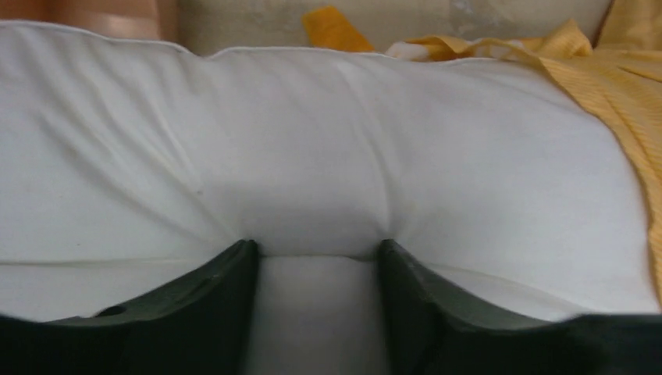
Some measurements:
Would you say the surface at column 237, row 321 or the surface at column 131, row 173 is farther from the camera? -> surface at column 131, row 173
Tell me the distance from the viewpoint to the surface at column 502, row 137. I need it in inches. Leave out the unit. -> 6.0
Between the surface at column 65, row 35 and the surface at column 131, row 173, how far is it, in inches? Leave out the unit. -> 2.8
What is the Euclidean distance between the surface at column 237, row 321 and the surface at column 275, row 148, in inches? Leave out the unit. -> 2.7
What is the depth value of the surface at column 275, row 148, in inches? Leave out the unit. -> 5.6
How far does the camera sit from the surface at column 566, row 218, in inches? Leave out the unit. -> 5.9
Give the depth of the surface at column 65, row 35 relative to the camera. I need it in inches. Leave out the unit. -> 5.7
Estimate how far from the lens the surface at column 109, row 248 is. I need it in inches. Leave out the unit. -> 5.1
